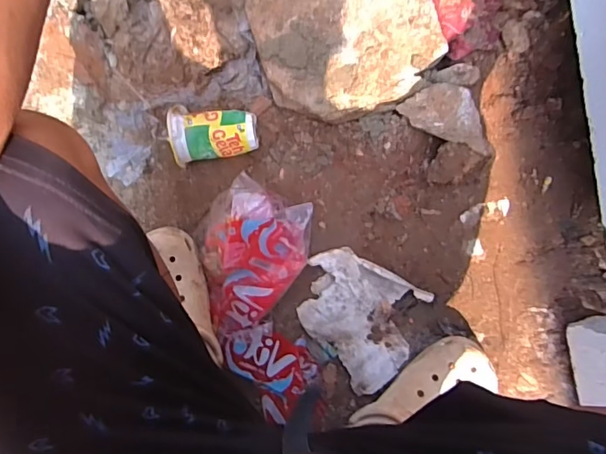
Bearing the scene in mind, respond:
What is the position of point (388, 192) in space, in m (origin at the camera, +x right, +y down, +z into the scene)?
(0.104, -0.042, 0.609)

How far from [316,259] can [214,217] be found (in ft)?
0.452

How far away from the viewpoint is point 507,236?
2.014 ft

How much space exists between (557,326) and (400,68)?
350 millimetres

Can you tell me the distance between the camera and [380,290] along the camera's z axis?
616 millimetres

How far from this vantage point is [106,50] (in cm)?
58.2

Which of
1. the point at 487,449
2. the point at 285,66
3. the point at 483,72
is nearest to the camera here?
the point at 487,449

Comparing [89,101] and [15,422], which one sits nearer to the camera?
[15,422]

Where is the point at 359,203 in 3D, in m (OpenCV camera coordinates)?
(0.069, -0.030, 0.611)

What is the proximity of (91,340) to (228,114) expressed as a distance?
35.2 centimetres

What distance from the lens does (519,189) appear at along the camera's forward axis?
61.6 centimetres

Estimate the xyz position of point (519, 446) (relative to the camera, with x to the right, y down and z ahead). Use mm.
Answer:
(135, 137, 315)

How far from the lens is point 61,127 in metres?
0.269

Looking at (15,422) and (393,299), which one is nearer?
(15,422)

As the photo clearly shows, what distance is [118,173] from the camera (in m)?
0.605

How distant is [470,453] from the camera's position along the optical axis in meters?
0.330

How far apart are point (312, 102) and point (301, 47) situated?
0.059 metres

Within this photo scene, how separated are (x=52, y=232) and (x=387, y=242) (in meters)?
0.448

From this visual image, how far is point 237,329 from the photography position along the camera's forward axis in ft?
1.952

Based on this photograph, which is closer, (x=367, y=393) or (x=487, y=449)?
(x=487, y=449)

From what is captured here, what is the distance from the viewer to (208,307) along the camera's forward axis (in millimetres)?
583

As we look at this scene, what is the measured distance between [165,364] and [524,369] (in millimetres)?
455

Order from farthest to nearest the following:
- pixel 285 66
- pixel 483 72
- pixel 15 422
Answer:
pixel 483 72 > pixel 285 66 > pixel 15 422
